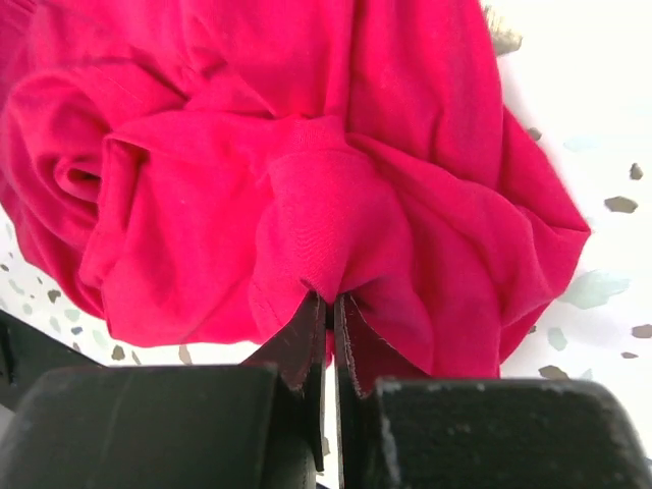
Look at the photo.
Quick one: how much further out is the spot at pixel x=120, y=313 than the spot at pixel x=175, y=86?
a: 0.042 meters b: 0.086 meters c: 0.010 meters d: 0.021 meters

a

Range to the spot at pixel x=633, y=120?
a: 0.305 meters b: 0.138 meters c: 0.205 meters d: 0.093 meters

b

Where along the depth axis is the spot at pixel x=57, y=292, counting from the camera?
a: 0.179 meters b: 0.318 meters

b

